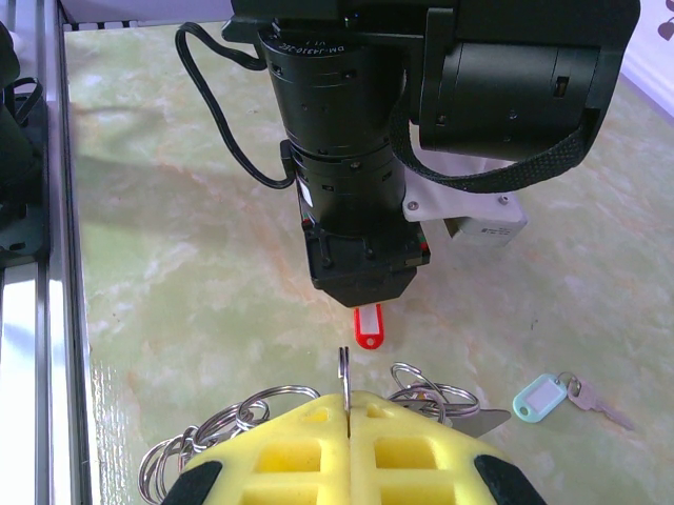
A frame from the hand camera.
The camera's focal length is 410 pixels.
(1) Give a pixel on the pale blue tag, and its distance along the optical axis in cm.
Solution: (539, 400), 30.3 centimetres
(2) What is the true 3D distance from point (176, 20) to the red tag at (369, 327) in cm?
Solution: 54.9 centimetres
(3) How far apart are point (32, 112) and point (373, 287) in real space, point to point in cm?
Solution: 38.0 centimetres
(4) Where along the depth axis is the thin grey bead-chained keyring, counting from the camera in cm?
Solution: no thin grey bead-chained keyring in this image
